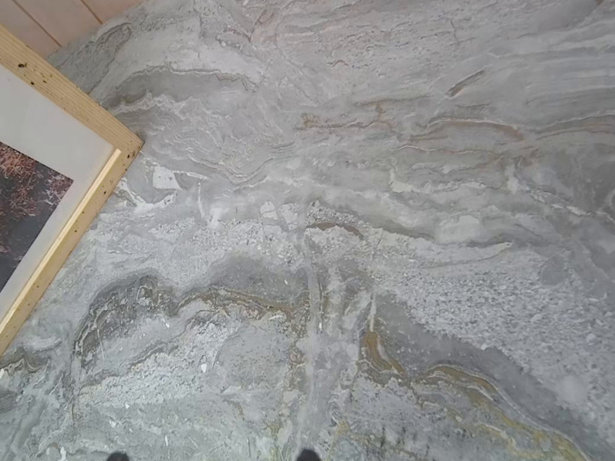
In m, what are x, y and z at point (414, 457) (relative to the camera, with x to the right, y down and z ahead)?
(0.057, 0.120, 0.239)

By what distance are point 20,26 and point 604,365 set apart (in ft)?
1.972

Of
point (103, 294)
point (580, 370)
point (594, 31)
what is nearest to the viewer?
point (580, 370)

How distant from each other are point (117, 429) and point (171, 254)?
14.0cm

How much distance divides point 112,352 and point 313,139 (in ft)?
0.765

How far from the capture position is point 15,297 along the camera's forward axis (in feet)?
1.095

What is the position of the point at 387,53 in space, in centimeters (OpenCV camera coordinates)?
(5.3, -12.1, 31.8)

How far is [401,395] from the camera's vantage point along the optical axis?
250 mm

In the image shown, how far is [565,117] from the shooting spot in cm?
27.3

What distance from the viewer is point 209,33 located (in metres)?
0.377

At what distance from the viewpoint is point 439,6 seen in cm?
31.7

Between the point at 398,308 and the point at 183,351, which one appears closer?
the point at 398,308

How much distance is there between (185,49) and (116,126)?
10.5 centimetres

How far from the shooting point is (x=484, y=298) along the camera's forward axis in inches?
10.05

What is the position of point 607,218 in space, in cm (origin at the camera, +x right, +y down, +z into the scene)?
(15.0, -0.5, 25.3)

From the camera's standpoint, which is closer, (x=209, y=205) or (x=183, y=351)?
(x=183, y=351)

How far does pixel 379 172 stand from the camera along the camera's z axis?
0.293 metres

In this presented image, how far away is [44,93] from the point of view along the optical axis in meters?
0.264

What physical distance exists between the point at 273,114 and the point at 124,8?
260 mm

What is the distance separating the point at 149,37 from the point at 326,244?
0.961 feet

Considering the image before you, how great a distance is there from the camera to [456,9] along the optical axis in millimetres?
312

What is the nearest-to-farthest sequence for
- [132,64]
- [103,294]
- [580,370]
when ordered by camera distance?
1. [580,370]
2. [103,294]
3. [132,64]

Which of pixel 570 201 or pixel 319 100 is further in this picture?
pixel 319 100
